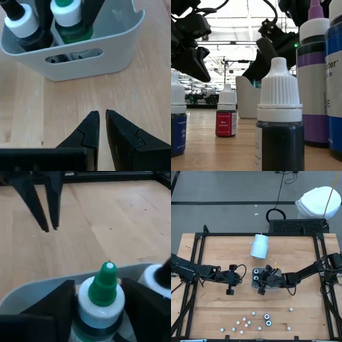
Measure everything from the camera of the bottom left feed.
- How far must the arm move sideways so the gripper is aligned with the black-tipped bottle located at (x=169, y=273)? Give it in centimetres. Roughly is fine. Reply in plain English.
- That's 4 centimetres to the right.
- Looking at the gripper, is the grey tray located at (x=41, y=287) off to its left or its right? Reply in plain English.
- That's left.
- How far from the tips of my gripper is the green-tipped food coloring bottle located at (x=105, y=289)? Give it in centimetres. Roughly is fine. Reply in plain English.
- I estimate 3 centimetres.
